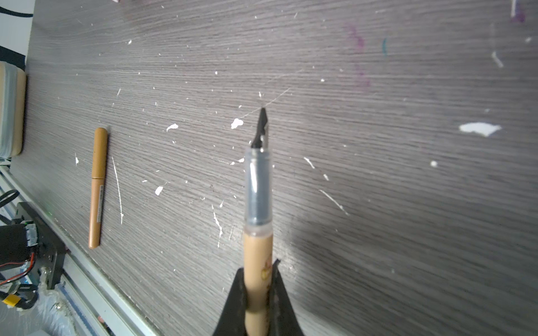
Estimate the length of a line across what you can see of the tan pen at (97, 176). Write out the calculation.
Physical size ≈ 13.8 cm
Endpoints: (93, 248), (101, 128)
Size in the image = sqrt((101 - 93)^2 + (248 - 128)^2) = 120 px
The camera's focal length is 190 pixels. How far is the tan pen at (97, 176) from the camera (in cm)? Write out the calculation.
Depth = focal length * physical size / size in the image = 190 * 13.8 / 120 = 21.9 cm
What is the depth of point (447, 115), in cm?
9.3
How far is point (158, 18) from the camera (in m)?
0.20
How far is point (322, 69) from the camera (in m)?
0.12
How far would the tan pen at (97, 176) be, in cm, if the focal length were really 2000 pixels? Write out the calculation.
Depth = focal length * physical size / size in the image = 2000 * 13.8 / 120 = 230.0 cm
